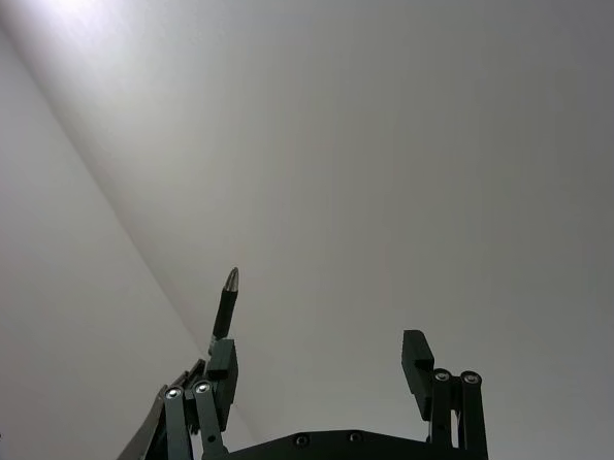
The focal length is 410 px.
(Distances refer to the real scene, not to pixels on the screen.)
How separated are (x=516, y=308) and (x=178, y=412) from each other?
0.950ft

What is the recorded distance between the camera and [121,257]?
3.050ft

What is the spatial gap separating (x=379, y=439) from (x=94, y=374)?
0.895 metres

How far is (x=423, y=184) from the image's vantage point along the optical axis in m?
0.340

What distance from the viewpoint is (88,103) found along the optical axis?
2.573 feet

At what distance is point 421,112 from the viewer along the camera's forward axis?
1.021ft

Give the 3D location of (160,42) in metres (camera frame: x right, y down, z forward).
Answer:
(-0.188, -0.241, 0.519)

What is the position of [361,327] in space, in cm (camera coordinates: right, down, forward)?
(6.7, 11.9, 49.4)

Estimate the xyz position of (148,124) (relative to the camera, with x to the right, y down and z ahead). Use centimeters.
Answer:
(-25.3, -16.9, 64.5)

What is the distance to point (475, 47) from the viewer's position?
0.861 ft

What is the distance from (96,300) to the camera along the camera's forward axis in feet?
2.886

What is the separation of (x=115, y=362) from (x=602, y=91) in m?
0.931

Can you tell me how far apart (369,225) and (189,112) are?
301 millimetres

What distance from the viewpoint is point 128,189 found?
2.752 feet

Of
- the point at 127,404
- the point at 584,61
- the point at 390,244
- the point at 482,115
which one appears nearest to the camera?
the point at 584,61

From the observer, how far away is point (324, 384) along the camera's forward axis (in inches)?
24.52

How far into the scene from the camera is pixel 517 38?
0.243m

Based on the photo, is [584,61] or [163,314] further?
[163,314]

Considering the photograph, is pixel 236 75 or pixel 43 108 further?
pixel 43 108

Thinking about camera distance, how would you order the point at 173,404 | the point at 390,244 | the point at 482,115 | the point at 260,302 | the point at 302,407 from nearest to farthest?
the point at 173,404 < the point at 482,115 < the point at 390,244 < the point at 260,302 < the point at 302,407

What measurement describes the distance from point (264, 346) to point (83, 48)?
599 millimetres

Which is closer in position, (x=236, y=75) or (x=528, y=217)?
(x=528, y=217)

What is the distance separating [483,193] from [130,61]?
536mm
